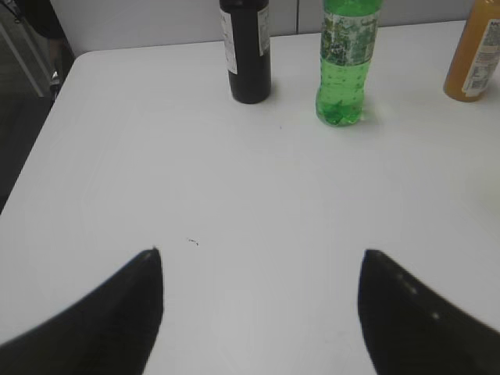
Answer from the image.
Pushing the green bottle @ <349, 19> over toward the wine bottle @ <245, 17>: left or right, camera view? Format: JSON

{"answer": "left"}

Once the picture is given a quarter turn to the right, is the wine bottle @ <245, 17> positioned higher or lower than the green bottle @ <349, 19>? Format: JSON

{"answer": "higher"}

